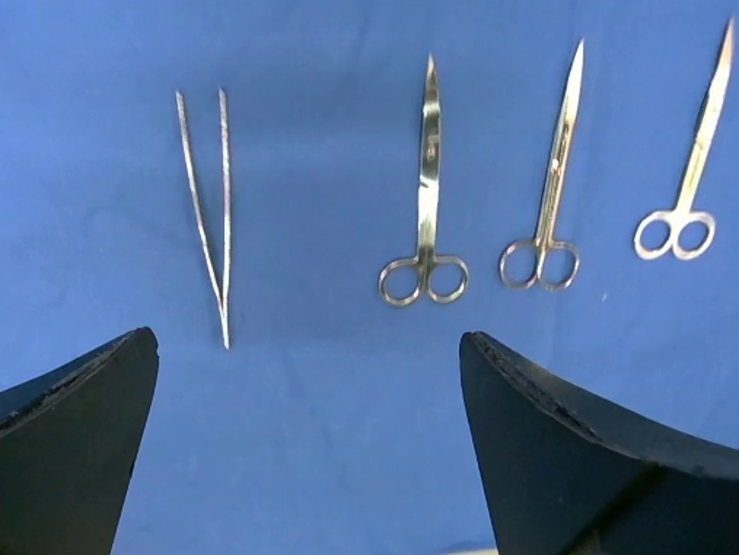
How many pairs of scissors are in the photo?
Three
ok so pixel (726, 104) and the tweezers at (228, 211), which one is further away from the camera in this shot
pixel (726, 104)
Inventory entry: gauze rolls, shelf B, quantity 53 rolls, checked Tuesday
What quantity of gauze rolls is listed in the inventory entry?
53 rolls
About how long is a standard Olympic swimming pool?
50 metres
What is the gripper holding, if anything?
Nothing
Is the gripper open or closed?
Open
